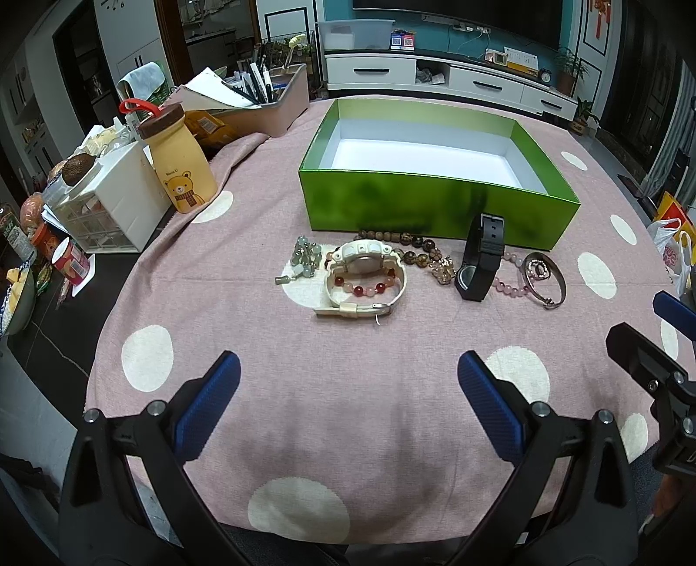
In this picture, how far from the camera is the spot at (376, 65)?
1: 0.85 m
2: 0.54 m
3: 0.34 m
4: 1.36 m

4

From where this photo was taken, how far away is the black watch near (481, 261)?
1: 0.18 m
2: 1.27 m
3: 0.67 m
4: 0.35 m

1

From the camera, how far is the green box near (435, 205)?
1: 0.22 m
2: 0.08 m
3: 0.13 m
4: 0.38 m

1

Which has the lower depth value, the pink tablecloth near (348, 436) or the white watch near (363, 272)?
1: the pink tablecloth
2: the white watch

1

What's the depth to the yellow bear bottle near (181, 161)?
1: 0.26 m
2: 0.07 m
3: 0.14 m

1

